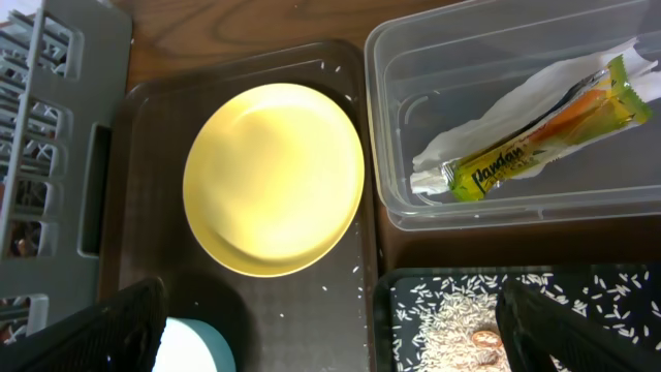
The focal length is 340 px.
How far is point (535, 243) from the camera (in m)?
0.263
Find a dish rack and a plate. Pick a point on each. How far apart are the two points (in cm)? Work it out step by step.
Dish rack: at (65, 44), depth ~ 36.3 cm
Plate: at (274, 174), depth ~ 33.3 cm
Difference in the image plane ~ 27.4 cm
Depth difference = 36.3 - 33.3 = 3.0 cm
Total distance = sqrt(difference in the image plane**2 + depth difference**2) = sqrt(27.4**2 + 3.0**2) = 27.6 cm
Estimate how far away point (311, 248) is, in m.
0.306
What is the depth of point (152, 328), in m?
0.089
